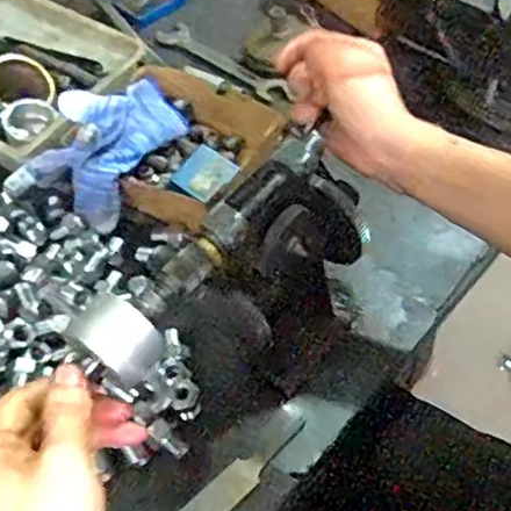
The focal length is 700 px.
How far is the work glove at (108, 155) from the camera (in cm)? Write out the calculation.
Edges: (4, 189), (189, 123)
Real span ≈ 17.2 cm
Span in the image = √((189 - 4)² + (189 - 123)²) = 196 px
Depth = focal length × real span / span in the image = 700 × 17.2 / 196 = 61.4 cm
